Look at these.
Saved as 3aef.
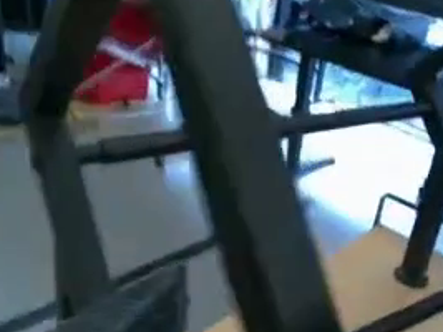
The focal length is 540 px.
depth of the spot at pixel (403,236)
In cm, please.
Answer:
In this image, the depth of the spot at pixel (403,236) is roughly 48.8 cm.
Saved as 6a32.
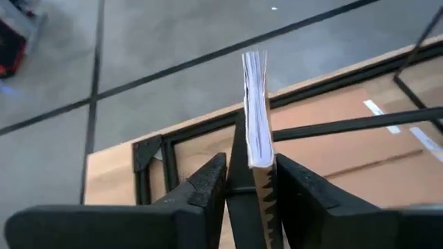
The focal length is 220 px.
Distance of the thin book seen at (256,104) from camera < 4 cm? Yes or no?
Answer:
no
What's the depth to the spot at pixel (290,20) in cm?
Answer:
The camera depth at the spot at pixel (290,20) is 165.4 cm.
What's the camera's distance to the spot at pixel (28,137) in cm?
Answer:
The distance between the lens and the spot at pixel (28,137) is 166.8 cm.
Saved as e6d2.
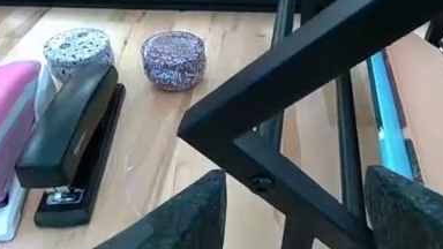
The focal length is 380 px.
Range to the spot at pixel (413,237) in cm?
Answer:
In this image, the depth of the spot at pixel (413,237) is roughly 7.3 cm.
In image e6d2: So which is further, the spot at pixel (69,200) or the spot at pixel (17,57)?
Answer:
Of the spot at pixel (69,200) and the spot at pixel (17,57), the more remote from the camera is the spot at pixel (17,57).
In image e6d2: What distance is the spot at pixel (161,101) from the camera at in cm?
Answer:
Seen from the camera, the spot at pixel (161,101) lies at a depth of 37.6 cm.
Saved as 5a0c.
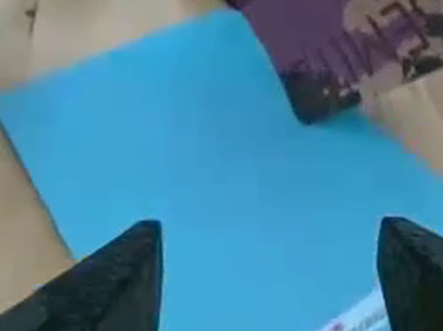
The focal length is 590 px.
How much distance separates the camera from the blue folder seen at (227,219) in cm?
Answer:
The blue folder seen at (227,219) is at a depth of 25.3 cm.
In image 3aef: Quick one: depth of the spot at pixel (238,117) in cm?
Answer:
The spot at pixel (238,117) appears at a camera distance of 10.4 cm.
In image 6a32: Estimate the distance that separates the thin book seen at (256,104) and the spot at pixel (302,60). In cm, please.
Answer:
Going straight from the thin book seen at (256,104) to the spot at pixel (302,60) covers 151.4 cm.
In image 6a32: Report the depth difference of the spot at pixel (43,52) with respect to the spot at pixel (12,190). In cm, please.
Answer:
The spot at pixel (43,52) is more remote from the camera than the spot at pixel (12,190) by 73.2 cm.
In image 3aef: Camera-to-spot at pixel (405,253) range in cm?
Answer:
The spot at pixel (405,253) lies at roughly 44.3 cm from the camera.
